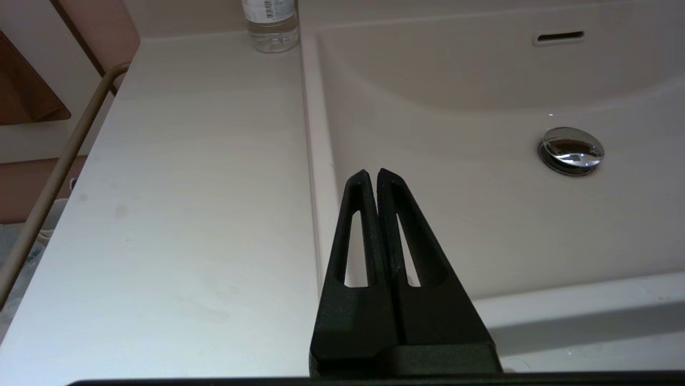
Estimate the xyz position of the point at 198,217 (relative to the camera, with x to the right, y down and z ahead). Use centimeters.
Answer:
(-13.2, 1.8, 31.6)

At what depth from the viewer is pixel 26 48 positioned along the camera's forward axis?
1.619ft

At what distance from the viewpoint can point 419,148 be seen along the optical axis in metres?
0.418

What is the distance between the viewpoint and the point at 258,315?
0.261 m

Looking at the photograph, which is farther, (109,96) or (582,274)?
(109,96)

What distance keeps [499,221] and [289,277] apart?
22.8 centimetres

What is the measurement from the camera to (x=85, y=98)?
1.874ft

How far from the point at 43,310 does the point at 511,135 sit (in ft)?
1.683

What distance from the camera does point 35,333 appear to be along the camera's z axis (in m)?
0.259

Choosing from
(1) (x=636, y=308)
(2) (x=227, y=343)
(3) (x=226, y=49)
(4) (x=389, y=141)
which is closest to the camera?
(1) (x=636, y=308)

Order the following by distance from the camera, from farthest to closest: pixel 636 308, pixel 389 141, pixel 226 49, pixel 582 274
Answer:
pixel 226 49 > pixel 389 141 > pixel 582 274 > pixel 636 308

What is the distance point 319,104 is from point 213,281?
171 millimetres

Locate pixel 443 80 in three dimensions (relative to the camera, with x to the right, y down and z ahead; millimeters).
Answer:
(125, -148, 433)

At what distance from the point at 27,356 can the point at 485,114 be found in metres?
0.520

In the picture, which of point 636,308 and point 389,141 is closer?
point 636,308

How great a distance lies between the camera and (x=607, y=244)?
345mm

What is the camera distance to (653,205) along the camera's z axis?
36.7 cm

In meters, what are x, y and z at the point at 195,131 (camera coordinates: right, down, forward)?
(-0.163, -0.073, 0.380)

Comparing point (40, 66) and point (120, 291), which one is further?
point (40, 66)

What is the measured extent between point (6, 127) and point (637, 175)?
0.951 meters

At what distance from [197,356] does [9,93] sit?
21.91 inches

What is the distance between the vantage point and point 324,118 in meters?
0.286

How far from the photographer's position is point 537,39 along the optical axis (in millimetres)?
412
